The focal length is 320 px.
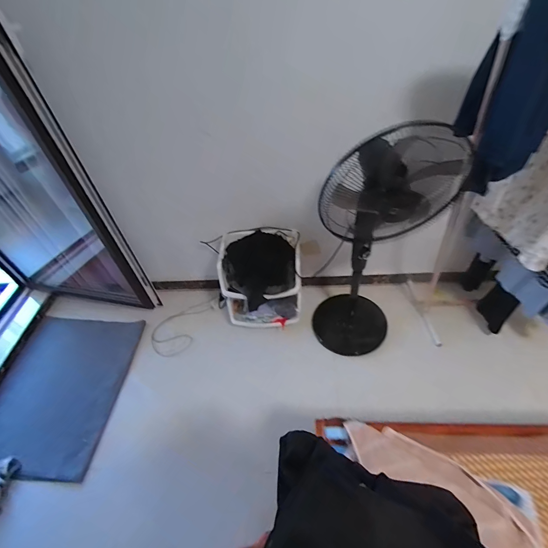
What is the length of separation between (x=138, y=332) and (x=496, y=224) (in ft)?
6.254

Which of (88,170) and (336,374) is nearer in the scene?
(88,170)

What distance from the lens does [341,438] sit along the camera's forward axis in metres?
0.771

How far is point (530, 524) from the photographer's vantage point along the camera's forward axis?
558 mm

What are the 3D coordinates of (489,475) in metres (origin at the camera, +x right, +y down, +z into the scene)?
(0.472, 0.441, 0.665)

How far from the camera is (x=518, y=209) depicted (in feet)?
3.861

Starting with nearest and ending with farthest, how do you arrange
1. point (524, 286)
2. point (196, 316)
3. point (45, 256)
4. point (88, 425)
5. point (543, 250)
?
point (543, 250) → point (524, 286) → point (88, 425) → point (196, 316) → point (45, 256)

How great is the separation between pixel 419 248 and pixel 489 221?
0.414m

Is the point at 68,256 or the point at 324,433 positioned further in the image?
the point at 68,256

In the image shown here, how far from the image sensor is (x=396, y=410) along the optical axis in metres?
1.504

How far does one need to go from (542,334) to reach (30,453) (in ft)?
8.036

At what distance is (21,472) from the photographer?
1.376m

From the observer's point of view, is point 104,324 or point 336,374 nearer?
point 336,374

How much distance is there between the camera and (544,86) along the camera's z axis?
2.500 ft

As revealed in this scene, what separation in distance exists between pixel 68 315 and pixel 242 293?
1.258 metres

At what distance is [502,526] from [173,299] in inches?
72.00

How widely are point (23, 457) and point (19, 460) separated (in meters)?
0.025

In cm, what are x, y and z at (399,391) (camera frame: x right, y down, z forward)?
(61.9, 58.2, 152.5)

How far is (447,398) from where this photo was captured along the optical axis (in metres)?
1.508

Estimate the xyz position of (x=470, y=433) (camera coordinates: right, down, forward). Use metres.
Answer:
(0.504, 0.409, 0.785)

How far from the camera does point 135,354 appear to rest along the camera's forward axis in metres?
1.822

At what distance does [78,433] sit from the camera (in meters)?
1.541

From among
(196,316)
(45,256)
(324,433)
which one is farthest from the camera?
(45,256)
